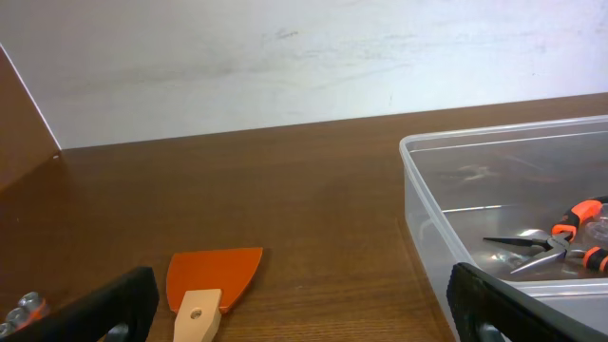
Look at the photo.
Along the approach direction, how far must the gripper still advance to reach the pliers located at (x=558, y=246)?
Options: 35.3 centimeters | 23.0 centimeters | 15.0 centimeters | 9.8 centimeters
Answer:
15.0 centimeters
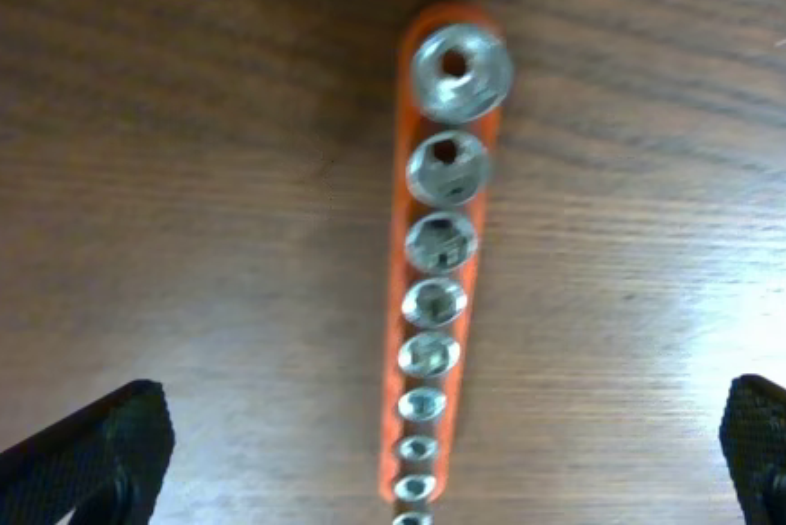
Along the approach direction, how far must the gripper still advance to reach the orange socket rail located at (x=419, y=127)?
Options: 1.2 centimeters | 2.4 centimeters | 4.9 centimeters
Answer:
2.4 centimeters
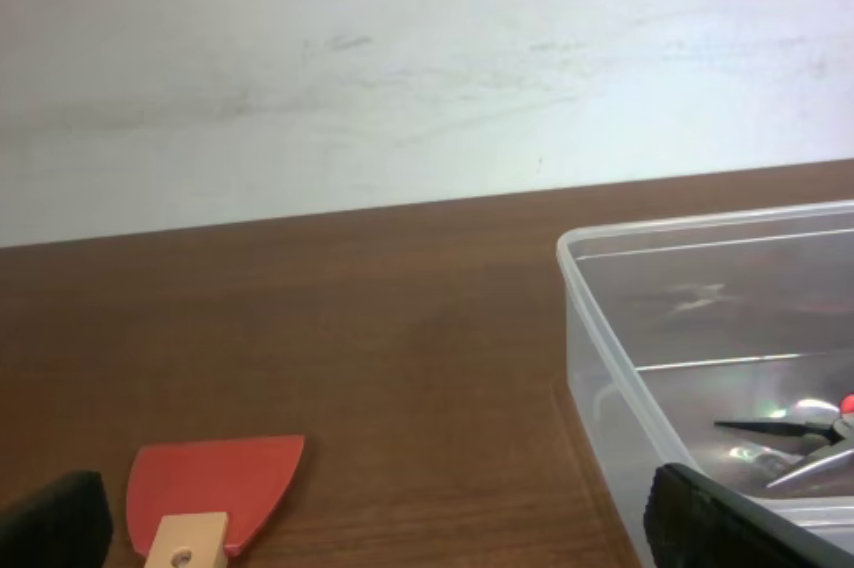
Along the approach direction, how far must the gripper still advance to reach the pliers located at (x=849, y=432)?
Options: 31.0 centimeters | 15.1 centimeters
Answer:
15.1 centimeters
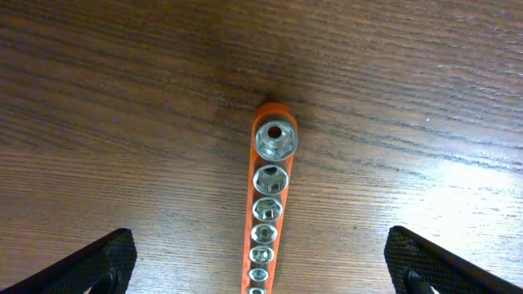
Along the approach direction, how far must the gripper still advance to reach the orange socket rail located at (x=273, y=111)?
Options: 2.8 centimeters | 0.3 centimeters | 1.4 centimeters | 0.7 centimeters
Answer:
2.8 centimeters
